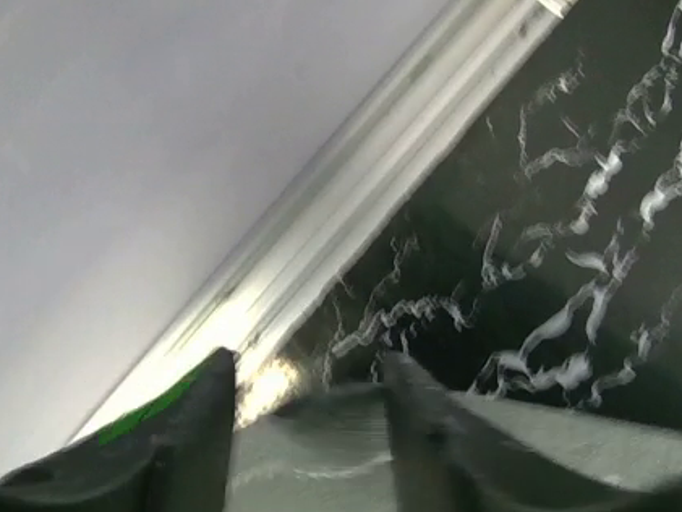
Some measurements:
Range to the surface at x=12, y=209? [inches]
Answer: 7.7 in
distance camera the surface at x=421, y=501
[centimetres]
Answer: 9.6 cm
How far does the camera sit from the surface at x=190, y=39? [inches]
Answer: 8.3 in
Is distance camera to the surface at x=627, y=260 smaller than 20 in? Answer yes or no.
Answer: yes
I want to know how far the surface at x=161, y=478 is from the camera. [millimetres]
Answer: 74 mm
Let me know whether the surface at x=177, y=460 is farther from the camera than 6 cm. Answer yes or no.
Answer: yes
